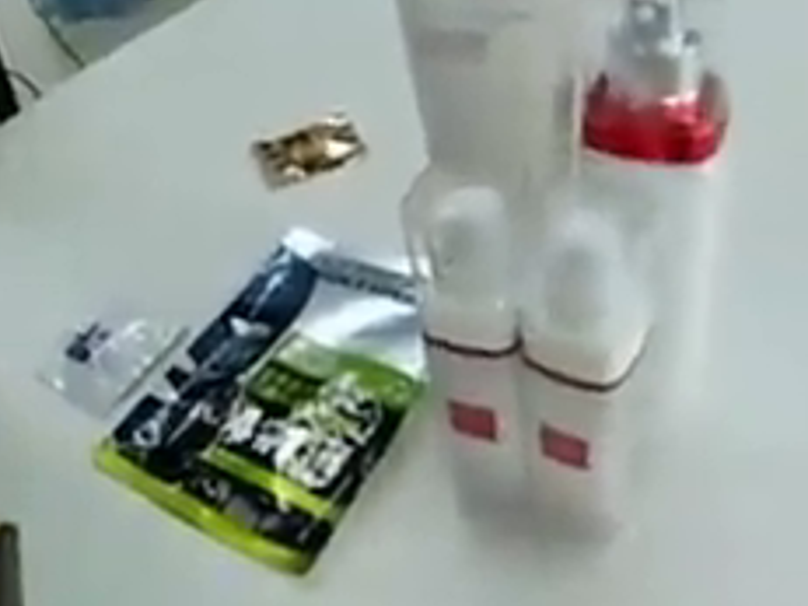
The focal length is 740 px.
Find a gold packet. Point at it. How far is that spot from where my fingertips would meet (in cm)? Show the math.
Where the fingertips would meet: pixel (496, 502), depth: about 12.8 cm
Gold packet: pixel (313, 152), depth: about 45.5 cm
Ahead = object depth - fingertip depth = 45.5 - 12.8 = 32.7 cm
Right of the fingertips: about -8.8 cm
Down from the fingertips: about -8.7 cm
Total distance = sqrt(ahead^2 + right^2 + down^2) = sqrt(32.7^2 + (-8.8)^2 + (-8.7)^2) = 35.0 cm
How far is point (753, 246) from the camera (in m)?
0.322
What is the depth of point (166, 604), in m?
0.213
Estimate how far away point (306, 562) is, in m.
0.222
